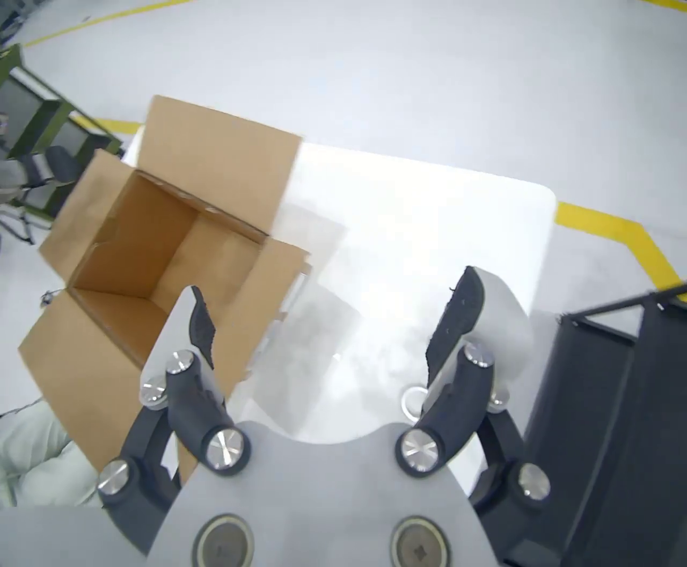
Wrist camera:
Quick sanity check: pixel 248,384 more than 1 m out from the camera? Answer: no
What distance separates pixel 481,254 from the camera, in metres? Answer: 0.395
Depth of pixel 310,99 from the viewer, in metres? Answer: 1.362
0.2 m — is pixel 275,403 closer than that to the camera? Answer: no
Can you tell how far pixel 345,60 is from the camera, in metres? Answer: 1.385
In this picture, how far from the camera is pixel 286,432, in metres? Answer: 0.416
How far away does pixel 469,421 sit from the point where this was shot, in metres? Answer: 0.064
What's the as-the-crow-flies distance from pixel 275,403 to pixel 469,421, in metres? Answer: 0.432
